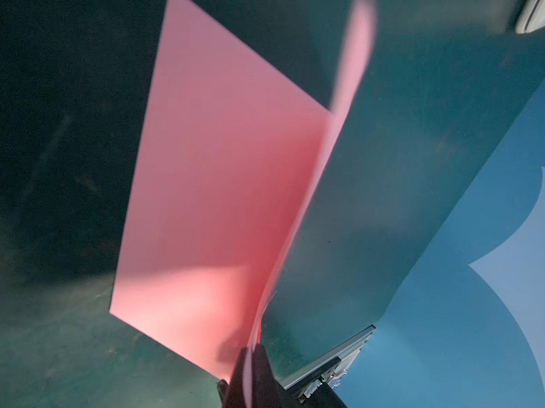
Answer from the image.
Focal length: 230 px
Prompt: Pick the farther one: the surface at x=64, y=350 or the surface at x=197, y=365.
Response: That's the surface at x=197, y=365.

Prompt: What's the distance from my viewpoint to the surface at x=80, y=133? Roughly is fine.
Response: About 0.06 m.

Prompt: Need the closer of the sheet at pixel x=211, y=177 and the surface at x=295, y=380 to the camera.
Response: The sheet at pixel x=211, y=177 is the nearer one.

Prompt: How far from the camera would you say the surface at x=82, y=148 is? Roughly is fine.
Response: 0.06 m or so.

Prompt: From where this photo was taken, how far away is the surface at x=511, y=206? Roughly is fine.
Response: About 0.49 m.

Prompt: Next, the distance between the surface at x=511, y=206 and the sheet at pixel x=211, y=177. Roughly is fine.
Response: roughly 0.63 m

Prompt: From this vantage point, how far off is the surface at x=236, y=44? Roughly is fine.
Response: Looks like 0.08 m.

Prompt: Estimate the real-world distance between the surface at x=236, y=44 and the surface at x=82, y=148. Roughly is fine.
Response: ~0.06 m

